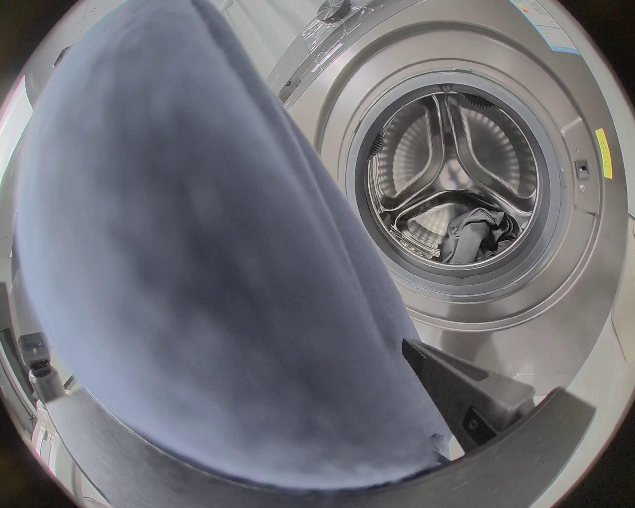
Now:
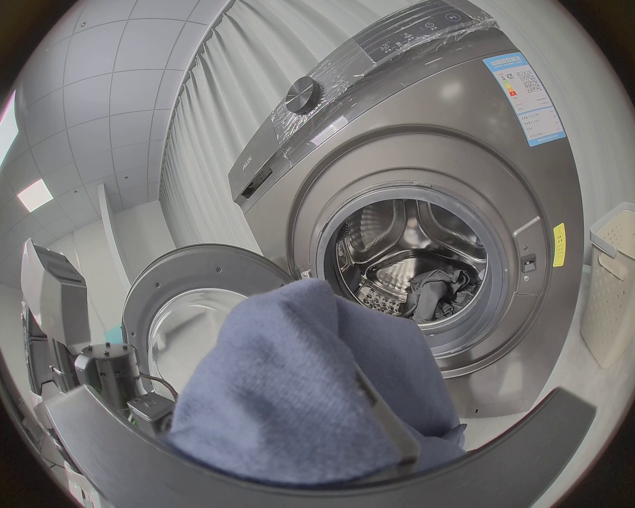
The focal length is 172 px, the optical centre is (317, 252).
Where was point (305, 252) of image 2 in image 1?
[334, 165]
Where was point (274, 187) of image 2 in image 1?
[302, 96]
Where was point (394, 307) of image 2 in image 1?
[425, 259]
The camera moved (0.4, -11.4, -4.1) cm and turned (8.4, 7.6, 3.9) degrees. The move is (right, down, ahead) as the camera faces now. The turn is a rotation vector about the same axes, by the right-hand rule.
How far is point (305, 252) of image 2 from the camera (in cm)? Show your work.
Same point in image 1: (334, 165)
Lens distortion: too large to triangulate
Estimated depth ≈ 35.4 cm
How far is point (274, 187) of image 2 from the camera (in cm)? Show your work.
Same point in image 1: (302, 96)
Lens distortion: too large to triangulate
Estimated depth ≈ 31.5 cm
